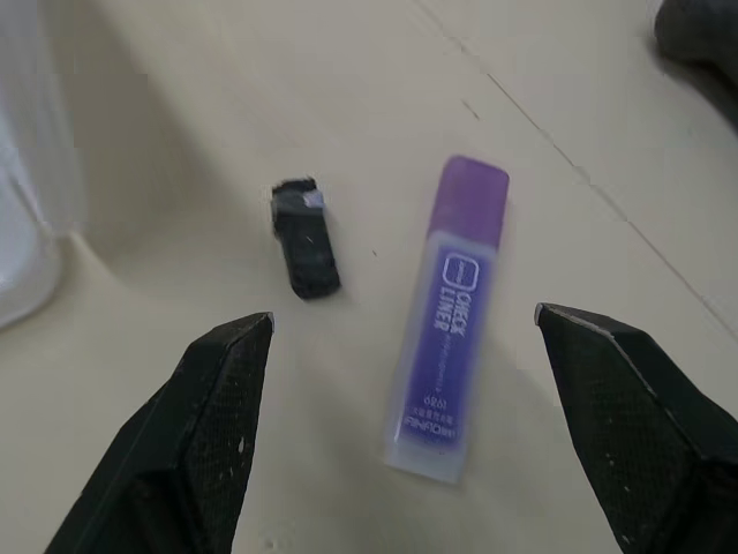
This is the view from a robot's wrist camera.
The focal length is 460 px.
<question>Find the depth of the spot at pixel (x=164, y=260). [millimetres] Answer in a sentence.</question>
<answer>From the lens, the spot at pixel (x=164, y=260) is about 156 millimeters away.</answer>
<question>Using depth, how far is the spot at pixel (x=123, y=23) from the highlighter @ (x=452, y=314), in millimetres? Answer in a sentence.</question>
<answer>The distance separating the spot at pixel (x=123, y=23) and the highlighter @ (x=452, y=314) is roughly 179 millimeters.</answer>
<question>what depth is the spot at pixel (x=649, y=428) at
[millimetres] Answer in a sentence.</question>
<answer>The image puts the spot at pixel (x=649, y=428) at a depth of 64 millimeters.</answer>
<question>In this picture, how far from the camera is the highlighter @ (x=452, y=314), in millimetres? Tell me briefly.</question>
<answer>The highlighter @ (x=452, y=314) appears at a camera distance of 154 millimeters.</answer>
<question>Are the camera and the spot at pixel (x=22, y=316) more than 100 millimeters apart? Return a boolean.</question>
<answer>True</answer>
